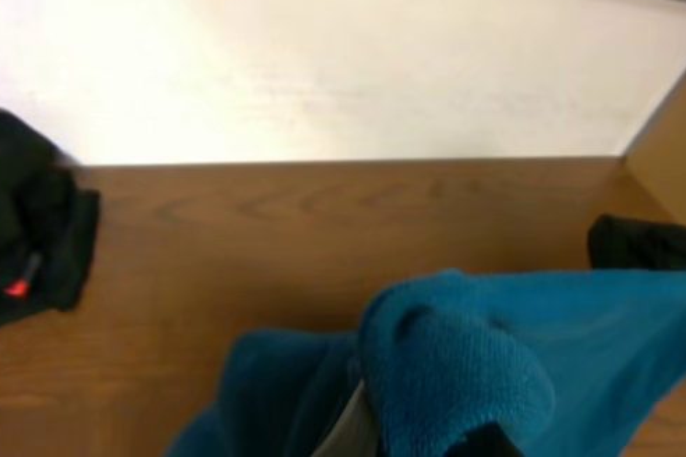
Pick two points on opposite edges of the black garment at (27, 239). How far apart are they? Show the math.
Physical span ≈ 21.1 cm
Endpoints: (27, 127), (27, 315)
Apparent span = 315 - 127 = 188 px
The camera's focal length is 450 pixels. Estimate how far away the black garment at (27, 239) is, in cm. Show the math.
Distance = focal length × physical span / apparent span = 450 × 21.1 / 188 = 50.5 cm
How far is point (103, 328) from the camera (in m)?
0.506
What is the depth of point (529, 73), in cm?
81.7
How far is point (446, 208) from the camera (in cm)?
80.8
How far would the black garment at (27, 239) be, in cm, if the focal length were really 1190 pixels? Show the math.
Distance = focal length × physical span / apparent span = 1190 × 21.1 / 188 = 133.6 cm
